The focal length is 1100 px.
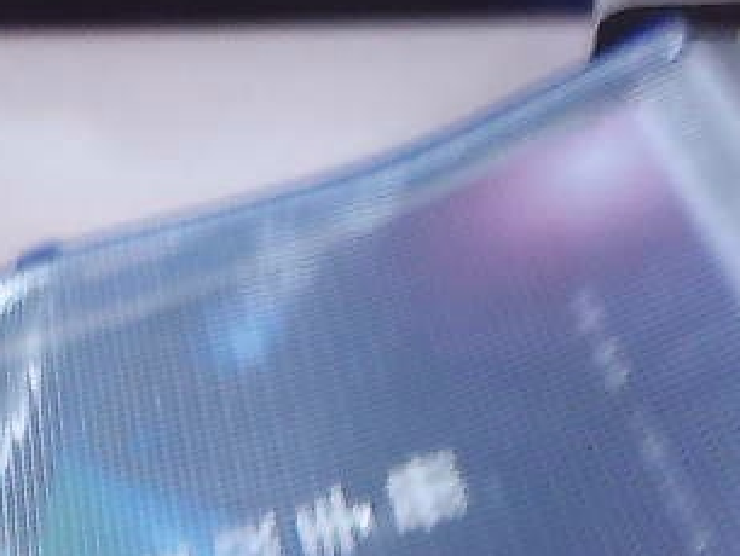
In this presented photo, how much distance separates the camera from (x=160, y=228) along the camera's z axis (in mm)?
397

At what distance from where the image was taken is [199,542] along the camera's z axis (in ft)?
1.017

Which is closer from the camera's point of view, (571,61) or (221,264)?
(221,264)

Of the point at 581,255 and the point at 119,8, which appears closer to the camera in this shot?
the point at 581,255

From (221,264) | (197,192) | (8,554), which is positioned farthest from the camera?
(197,192)

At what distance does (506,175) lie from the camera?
0.371 metres

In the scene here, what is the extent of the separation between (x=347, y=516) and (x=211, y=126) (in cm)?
19.0

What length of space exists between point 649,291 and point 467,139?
0.089 metres

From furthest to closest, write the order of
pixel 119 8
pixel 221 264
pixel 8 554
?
pixel 119 8 > pixel 221 264 > pixel 8 554

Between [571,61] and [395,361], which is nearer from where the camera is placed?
[395,361]

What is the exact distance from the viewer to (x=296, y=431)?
327mm

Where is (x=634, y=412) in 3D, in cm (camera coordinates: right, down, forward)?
(7.3, 3.8, 31.2)

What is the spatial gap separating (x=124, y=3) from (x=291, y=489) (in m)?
0.248

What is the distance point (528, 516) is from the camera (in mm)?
298

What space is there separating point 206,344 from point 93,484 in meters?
0.058

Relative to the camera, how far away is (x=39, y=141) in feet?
1.472

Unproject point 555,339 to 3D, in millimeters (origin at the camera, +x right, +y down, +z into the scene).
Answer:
(54, 18, 330)

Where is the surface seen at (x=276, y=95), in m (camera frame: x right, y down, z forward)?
(-0.037, -0.072, 0.441)

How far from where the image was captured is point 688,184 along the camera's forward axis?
1.163 ft

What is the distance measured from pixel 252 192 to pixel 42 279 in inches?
3.33

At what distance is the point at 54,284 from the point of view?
382mm

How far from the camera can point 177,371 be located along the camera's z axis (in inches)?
13.73

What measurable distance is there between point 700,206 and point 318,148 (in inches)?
5.60
